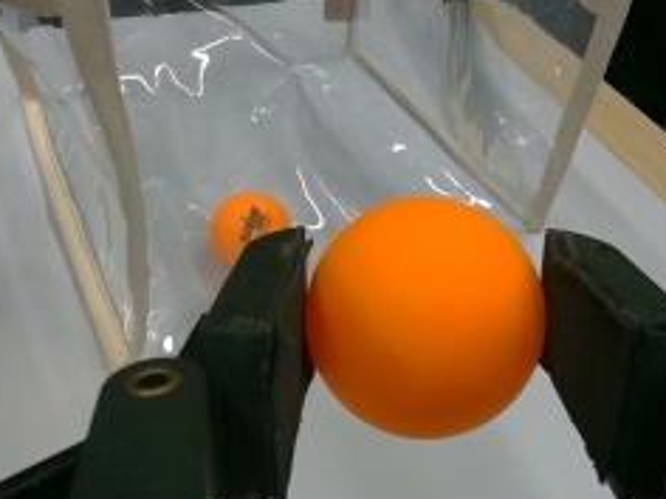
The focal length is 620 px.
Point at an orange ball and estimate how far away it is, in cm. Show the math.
Position in the image: (249, 215)
Edge pixels: (213, 241), (277, 200)
Size in the image = sqrt((277 - 213)^2 + (241 - 200)^2) = 76 px
True size: about 3.7 cm
Distance = focal length * true size / size in the image = 620 * 3.7 / 76 = 30.2 cm
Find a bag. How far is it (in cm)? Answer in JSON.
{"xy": [331, 54], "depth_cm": 45.1}
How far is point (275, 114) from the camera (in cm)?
39.0
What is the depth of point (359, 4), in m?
0.429
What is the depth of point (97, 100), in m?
0.163
